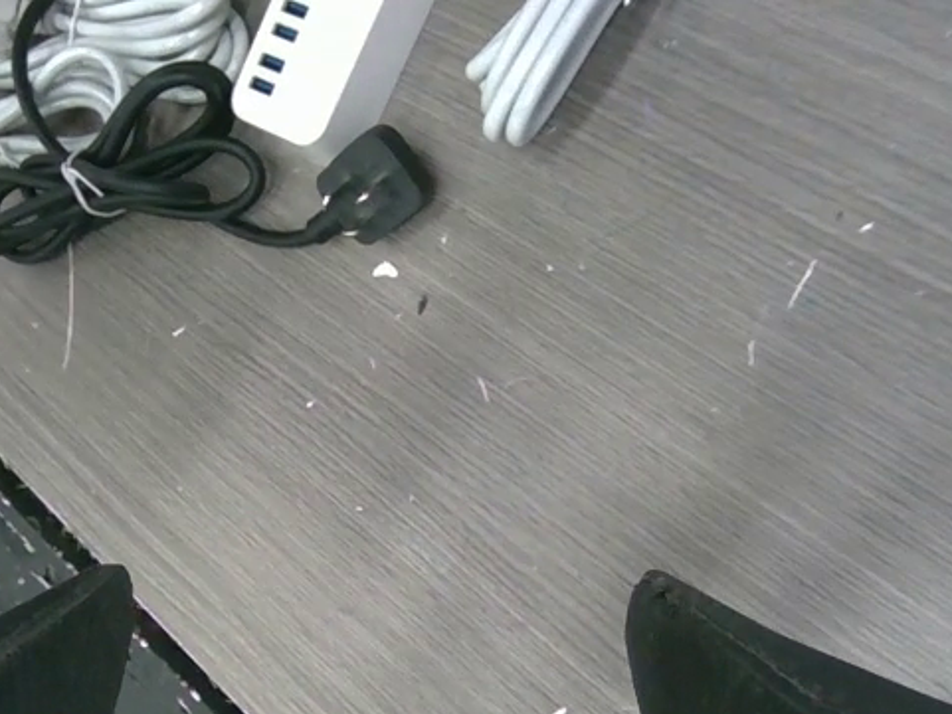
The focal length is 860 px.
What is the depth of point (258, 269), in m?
0.371
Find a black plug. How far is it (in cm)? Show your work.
Position in the image: (373, 182)
Edge pixels: (335, 219), (414, 153)
Apparent size = √((414 - 335)² + (219 - 153)²) = 103 px
True size ≈ 3.8 cm
Distance from the camera = focal length × true size / apparent size = 860 × 3.8 / 103 = 31.7 cm
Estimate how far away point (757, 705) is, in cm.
9.6
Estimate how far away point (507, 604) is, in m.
0.322
